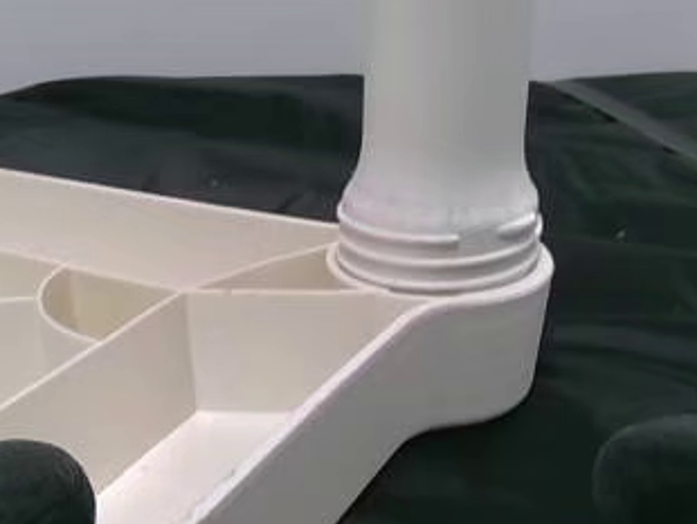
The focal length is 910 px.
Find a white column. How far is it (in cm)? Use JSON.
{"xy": [439, 201], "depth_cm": 19.8}
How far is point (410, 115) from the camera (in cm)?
19.4
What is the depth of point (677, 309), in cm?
27.0
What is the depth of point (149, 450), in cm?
20.6
